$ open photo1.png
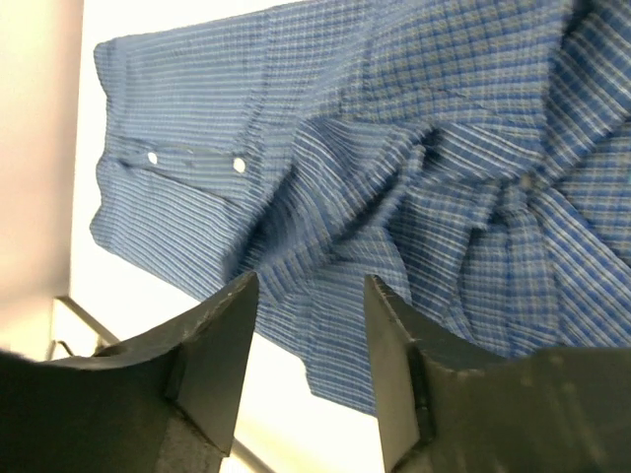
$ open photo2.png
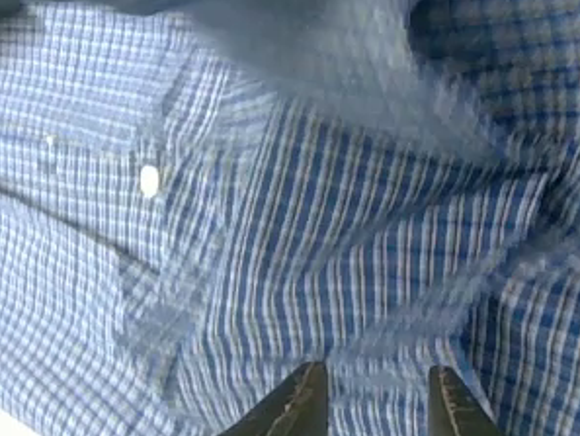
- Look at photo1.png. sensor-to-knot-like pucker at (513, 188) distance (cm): 20.6
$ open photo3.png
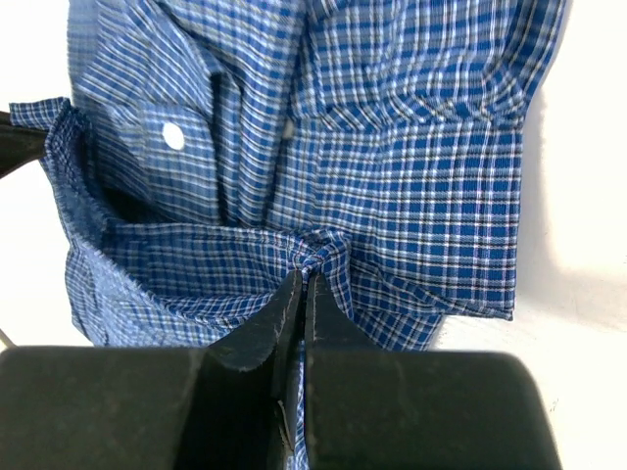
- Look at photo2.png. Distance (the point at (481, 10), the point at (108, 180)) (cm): 22.5
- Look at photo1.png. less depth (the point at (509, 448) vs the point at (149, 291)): point at (509, 448)
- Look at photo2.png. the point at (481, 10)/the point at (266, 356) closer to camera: point at (481, 10)
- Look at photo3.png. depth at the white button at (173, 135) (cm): 19.2
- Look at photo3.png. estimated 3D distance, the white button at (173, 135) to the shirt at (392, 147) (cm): 11.4
